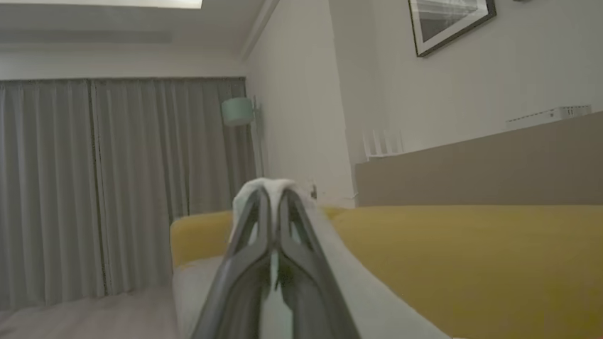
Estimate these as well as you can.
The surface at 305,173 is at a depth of 247cm.
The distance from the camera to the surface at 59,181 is 295cm.
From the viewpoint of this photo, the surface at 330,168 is 209cm away.
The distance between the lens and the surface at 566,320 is 63cm.
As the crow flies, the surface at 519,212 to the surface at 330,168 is 128cm.
